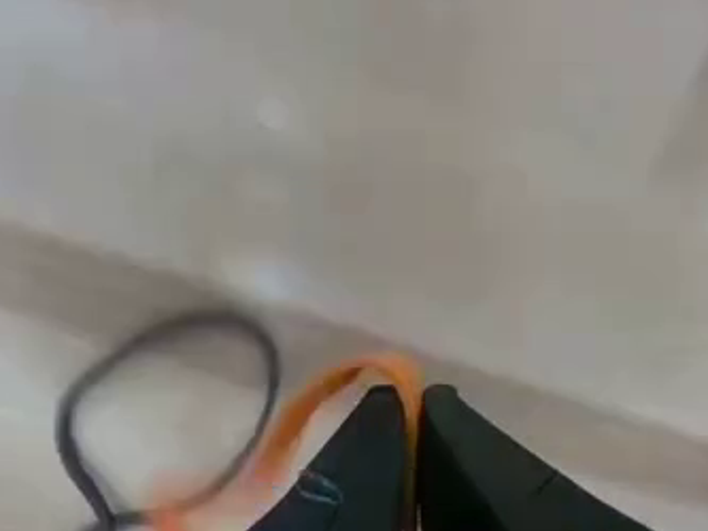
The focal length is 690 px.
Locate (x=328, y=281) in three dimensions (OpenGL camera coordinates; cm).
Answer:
(-0.5, -0.3, -13.8)

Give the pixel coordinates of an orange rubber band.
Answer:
(294, 436)

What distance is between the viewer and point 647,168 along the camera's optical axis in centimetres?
12.8

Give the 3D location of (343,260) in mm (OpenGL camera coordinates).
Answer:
(-2, 1, -136)

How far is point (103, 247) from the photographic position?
138 mm

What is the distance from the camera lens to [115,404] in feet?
0.485

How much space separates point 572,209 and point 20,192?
4.19 inches

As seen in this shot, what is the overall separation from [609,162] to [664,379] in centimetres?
4.7

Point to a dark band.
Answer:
(166, 360)

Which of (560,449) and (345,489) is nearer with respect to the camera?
(345,489)

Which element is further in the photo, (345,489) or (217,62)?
(217,62)

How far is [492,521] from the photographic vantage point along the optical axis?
0.066 m

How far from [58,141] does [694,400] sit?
13.6 centimetres

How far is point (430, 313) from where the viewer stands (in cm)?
13.8

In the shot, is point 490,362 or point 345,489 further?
point 490,362

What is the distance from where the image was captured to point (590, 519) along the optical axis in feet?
0.211

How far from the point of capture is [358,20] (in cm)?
12.4

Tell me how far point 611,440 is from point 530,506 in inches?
3.44

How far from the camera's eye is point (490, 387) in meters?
0.142
